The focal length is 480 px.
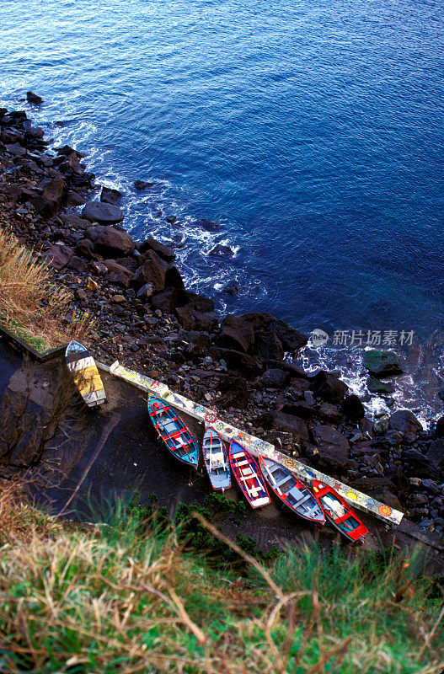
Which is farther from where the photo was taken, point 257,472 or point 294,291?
point 294,291

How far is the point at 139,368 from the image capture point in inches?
792

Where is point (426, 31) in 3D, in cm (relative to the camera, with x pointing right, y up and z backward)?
(2551, 3805, -5984)

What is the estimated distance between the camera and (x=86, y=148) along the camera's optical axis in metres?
41.2

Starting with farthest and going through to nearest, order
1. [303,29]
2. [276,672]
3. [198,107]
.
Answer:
[303,29]
[198,107]
[276,672]

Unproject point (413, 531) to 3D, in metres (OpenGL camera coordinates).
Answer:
(5.86, -5.95, -14.73)

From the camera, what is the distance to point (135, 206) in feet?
115

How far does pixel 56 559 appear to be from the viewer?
209 inches

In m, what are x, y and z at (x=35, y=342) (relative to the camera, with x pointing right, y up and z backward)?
(-6.95, -0.20, -17.94)

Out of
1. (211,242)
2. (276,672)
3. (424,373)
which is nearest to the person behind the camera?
(276,672)

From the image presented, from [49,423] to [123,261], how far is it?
60.9 feet

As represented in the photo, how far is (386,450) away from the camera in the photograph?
20.2 m

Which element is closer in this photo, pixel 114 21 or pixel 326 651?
pixel 326 651

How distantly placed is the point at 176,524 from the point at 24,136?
3837 cm

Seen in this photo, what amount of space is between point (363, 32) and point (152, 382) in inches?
2466

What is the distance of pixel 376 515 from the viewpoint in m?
14.8

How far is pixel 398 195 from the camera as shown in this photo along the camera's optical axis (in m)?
36.1

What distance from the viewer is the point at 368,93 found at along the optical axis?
1880 inches

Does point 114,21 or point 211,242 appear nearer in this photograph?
point 211,242

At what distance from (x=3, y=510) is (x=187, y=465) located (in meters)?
8.16

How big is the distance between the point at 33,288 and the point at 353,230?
22699 millimetres

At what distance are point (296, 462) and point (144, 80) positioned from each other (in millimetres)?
48218

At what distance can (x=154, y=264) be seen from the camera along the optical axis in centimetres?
2659
